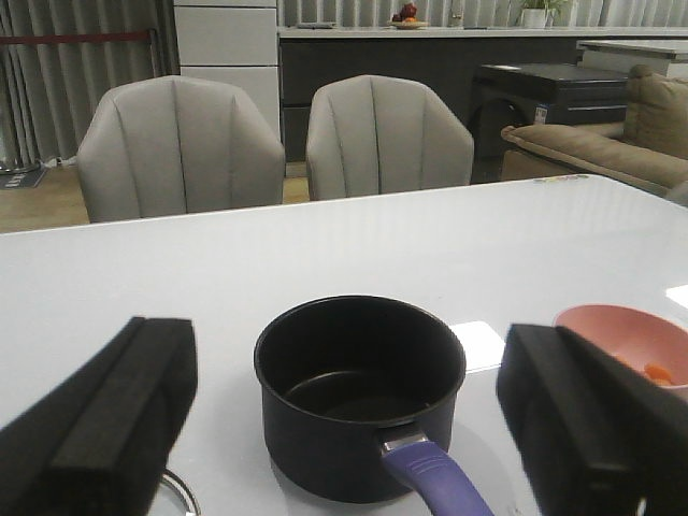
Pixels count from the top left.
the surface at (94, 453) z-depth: 7.4 centimetres
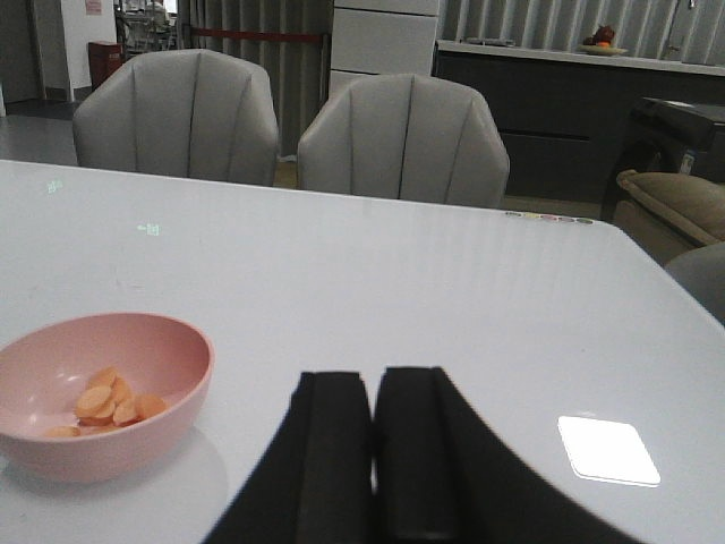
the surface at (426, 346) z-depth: 50.7 centimetres
